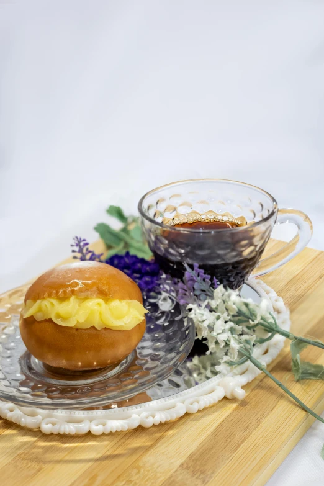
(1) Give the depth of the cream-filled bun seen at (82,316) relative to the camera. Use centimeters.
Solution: 50.4 centimeters.
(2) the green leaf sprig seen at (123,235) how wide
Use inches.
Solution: 1.7 inches.
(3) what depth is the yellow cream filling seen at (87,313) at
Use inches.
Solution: 19.9 inches.
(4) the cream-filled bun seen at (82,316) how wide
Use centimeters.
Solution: 7.5 centimeters.
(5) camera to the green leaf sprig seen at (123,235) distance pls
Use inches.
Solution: 28.0 inches.
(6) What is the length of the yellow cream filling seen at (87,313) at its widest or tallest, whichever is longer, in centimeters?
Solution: 7.2 centimeters.
